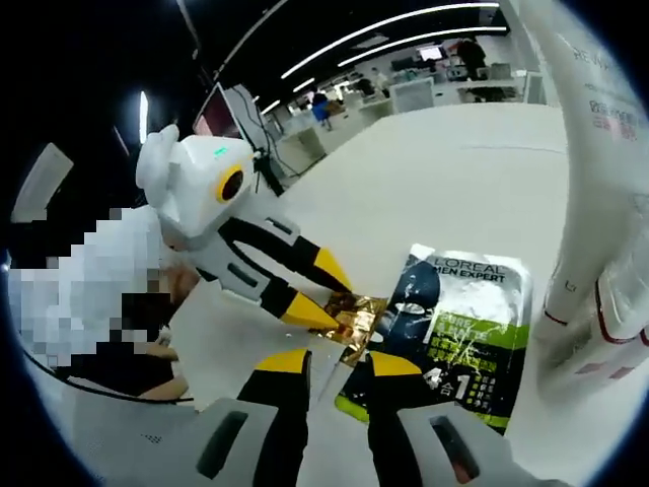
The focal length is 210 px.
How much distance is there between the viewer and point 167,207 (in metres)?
0.106

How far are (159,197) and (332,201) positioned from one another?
0.306 m

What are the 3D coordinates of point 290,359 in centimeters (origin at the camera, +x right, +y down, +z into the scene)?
(-2.3, 5.3, 9.5)

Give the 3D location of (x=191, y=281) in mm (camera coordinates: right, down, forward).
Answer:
(-1026, 205, 1240)

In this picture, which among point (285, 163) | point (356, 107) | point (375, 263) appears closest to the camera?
point (375, 263)

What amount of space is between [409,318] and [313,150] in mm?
3745

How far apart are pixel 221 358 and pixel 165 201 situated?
19.4cm

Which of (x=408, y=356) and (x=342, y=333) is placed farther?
(x=342, y=333)

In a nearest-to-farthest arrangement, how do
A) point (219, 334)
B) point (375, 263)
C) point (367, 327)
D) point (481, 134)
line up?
point (367, 327) < point (375, 263) < point (219, 334) < point (481, 134)

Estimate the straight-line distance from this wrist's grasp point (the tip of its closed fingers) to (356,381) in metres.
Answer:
0.039

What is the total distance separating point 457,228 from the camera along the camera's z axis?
20.1cm

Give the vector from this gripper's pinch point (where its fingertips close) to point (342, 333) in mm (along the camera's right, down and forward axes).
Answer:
(-7, 14, 46)

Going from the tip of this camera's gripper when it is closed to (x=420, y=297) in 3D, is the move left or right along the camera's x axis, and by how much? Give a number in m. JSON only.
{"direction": "right", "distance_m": 0.055}

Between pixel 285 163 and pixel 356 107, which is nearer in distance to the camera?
pixel 356 107

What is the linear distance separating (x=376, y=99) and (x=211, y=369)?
2.828 meters

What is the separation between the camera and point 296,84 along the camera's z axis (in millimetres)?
3676

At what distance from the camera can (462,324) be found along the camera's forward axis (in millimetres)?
128

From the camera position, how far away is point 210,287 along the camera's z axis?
0.357 metres

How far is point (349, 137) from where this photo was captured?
2.500 meters

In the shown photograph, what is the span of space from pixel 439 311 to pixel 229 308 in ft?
0.887

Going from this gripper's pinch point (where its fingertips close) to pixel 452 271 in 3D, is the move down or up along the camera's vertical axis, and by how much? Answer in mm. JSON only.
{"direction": "up", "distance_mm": 39}

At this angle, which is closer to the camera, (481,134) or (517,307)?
(517,307)

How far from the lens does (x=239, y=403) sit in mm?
55

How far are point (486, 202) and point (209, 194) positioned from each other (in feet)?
0.897

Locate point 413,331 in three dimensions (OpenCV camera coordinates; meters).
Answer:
(0.056, 0.058, 0.144)

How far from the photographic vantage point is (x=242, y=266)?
0.150 meters

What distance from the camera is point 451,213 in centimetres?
22.1
